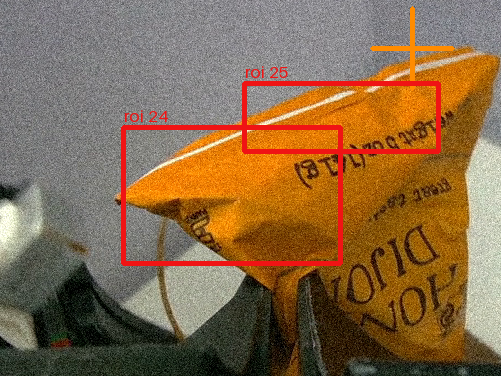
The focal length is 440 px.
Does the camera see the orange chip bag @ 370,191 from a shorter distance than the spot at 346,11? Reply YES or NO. YES
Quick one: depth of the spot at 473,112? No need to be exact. 0.15 m
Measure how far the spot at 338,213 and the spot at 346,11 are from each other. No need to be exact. 0.66 m
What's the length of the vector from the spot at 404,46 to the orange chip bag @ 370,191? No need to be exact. 0.68 m
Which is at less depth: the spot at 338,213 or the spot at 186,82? the spot at 338,213
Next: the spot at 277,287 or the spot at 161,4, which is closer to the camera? the spot at 277,287
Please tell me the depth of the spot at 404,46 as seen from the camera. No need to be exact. 0.72 m
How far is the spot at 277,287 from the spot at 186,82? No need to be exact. 0.52 m
